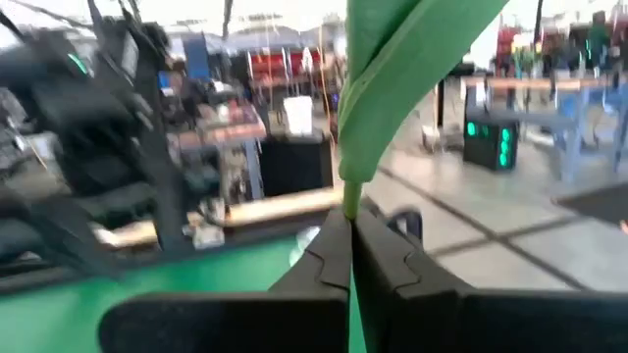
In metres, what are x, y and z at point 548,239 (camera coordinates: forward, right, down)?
(2.022, 1.502, 0.422)

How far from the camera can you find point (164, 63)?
51.4cm

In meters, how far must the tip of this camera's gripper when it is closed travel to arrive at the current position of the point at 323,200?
0.60

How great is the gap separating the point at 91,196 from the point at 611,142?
4.13m

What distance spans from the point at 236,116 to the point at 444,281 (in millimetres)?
2231

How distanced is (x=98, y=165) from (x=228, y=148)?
5.303ft

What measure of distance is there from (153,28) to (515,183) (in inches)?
126.87

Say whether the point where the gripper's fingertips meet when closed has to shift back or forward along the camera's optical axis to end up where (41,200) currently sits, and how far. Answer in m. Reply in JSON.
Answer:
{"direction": "forward", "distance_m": 0.102}

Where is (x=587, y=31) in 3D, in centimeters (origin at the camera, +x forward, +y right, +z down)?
(300.6, 260.5, -135.6)

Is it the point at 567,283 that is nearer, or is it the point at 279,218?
the point at 279,218

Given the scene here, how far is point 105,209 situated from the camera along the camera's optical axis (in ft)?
0.80

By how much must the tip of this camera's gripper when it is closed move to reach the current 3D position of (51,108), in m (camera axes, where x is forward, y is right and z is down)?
(0.129, -0.209, -0.068)

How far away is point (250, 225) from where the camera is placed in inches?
24.55

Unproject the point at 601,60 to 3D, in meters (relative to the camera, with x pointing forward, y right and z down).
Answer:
(2.850, 2.602, -1.028)

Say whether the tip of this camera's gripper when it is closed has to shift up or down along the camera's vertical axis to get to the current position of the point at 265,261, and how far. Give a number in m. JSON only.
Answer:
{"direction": "down", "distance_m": 0.127}

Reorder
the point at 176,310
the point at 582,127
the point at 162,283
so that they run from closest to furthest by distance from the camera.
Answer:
1. the point at 176,310
2. the point at 162,283
3. the point at 582,127

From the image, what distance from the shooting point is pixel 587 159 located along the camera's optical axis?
3.15 meters

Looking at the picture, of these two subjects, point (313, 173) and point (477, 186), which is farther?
point (477, 186)

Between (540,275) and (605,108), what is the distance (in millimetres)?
2272

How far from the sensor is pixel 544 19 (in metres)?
3.25

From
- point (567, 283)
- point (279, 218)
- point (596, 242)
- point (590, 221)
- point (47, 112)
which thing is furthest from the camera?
point (590, 221)

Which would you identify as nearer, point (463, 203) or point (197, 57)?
point (463, 203)

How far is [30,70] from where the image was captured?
235 millimetres

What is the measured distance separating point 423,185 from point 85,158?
3.08 m

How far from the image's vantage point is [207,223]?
2.012 ft

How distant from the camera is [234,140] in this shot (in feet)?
5.97

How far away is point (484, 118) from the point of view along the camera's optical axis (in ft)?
10.81
